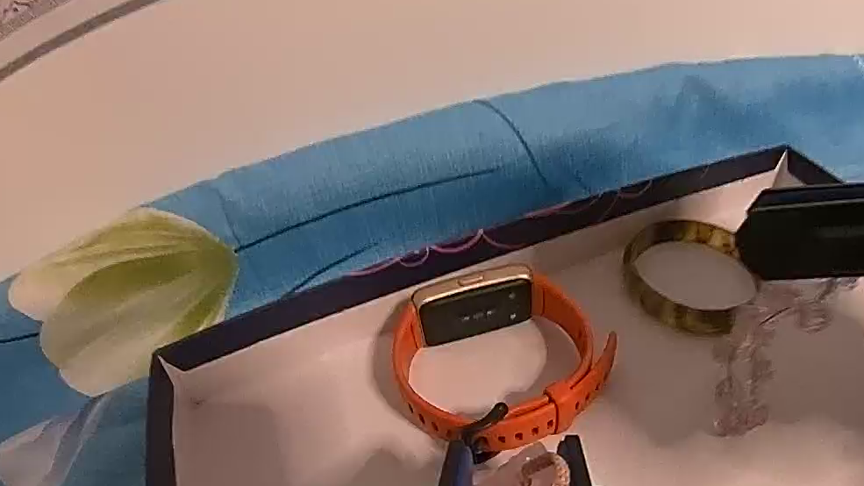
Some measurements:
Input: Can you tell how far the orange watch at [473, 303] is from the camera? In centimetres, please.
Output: 18.6
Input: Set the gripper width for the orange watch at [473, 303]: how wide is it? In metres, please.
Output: 0.068
